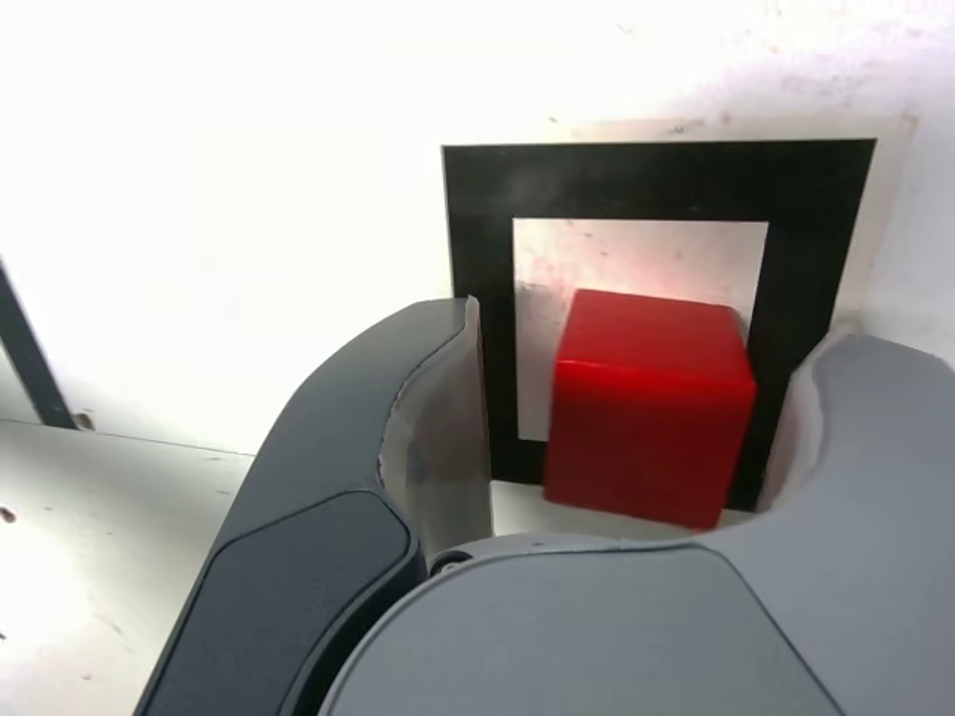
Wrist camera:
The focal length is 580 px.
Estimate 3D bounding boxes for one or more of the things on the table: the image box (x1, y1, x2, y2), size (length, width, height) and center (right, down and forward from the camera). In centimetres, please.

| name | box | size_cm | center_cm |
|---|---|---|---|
| red cube | [545, 291, 755, 528] | [3.9, 3.9, 4.1] | [4.0, 0.9, 14.4] |

